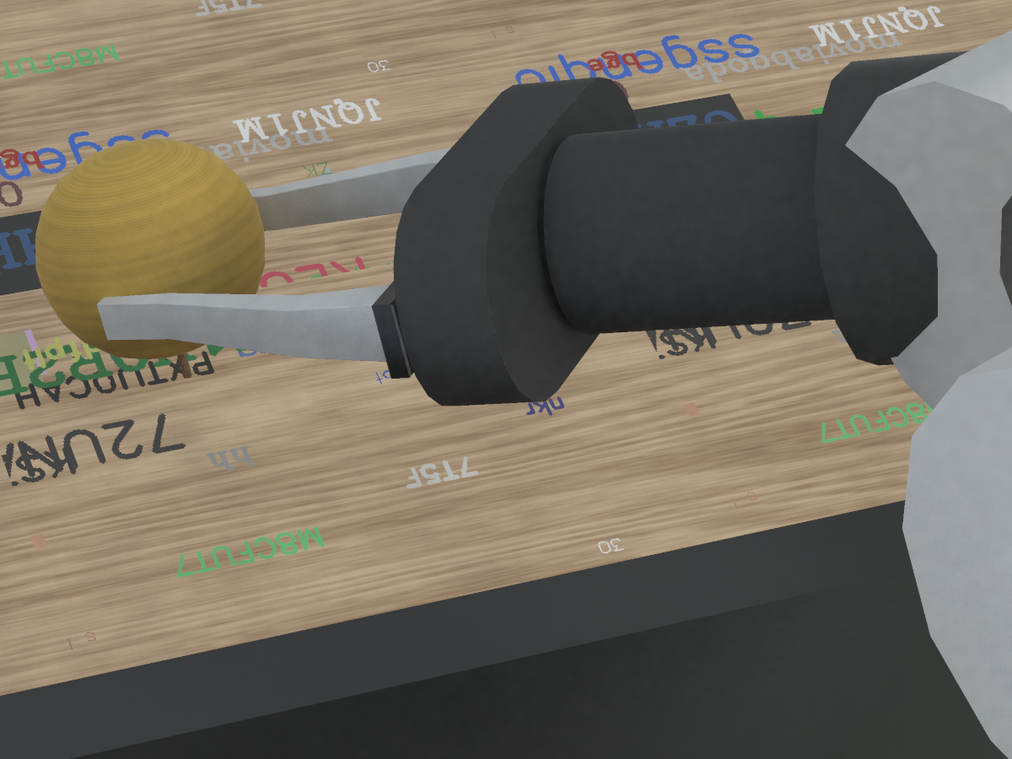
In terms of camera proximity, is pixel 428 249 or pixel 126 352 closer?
pixel 428 249

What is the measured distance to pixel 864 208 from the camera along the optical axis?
33.56 inches

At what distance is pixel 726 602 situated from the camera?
0.82 meters

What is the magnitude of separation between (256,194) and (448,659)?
0.23 m

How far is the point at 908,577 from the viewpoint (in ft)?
2.75

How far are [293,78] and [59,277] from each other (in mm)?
1209

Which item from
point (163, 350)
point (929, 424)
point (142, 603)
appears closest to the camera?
point (929, 424)

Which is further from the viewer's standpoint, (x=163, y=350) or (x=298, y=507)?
(x=298, y=507)

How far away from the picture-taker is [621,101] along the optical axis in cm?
96.0

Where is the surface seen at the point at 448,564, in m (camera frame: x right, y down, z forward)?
(-0.031, 0.100, 1.923)

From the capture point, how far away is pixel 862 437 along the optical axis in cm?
202.7

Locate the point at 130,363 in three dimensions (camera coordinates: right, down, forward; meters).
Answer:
(-0.210, -0.009, 1.985)

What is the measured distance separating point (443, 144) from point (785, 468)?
0.30m

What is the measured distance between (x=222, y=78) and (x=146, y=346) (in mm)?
1201

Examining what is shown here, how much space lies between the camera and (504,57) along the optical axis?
7.185ft

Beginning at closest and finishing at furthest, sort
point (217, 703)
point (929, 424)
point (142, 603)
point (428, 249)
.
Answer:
point (929, 424)
point (217, 703)
point (428, 249)
point (142, 603)

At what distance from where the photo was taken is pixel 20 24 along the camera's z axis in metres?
2.15

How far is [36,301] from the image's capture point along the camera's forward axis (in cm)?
200.5

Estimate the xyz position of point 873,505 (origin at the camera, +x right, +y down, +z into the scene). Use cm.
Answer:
(20.6, 7.1, 199.4)

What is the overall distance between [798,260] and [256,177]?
4.072 feet

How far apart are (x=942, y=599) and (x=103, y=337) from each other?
1.190 feet

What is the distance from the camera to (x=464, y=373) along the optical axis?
88.6 centimetres

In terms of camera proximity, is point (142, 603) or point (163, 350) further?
point (142, 603)
